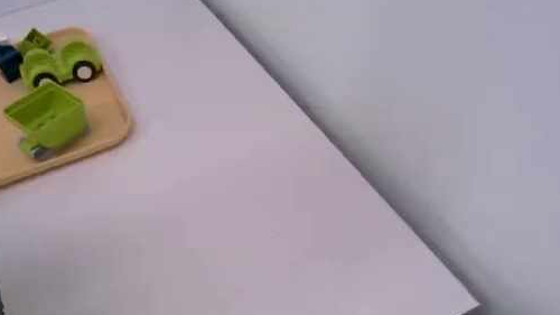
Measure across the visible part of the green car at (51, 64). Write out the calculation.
Real size ≈ 9.8 cm
Edges: (21, 69), (99, 58)
Size in the image = √((99 − 21)² + (69 − 58)²) = 79 px
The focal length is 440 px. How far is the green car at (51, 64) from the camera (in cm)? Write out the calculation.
Distance = focal length × real size / size in the image = 440 × 9.8 / 79 = 54.6 cm
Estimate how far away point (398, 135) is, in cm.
39.7
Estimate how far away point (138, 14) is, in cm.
66.3
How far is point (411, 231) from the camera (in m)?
0.390
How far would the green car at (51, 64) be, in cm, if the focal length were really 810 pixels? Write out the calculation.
Distance = focal length × real size / size in the image = 810 × 9.8 / 79 = 100.5 cm
